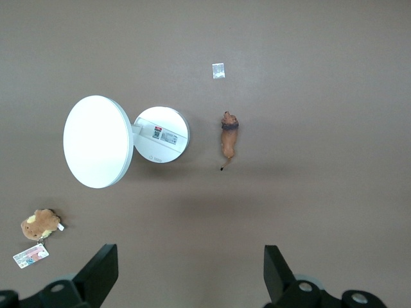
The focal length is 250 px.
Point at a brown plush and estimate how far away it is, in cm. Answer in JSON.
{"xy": [40, 223], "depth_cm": 57.2}
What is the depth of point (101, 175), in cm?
31.3
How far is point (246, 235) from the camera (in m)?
0.58
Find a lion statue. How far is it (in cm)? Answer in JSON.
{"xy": [228, 138], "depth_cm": 48.7}
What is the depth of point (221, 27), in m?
0.50
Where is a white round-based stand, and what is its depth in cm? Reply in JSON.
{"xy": [161, 134], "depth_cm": 52.0}
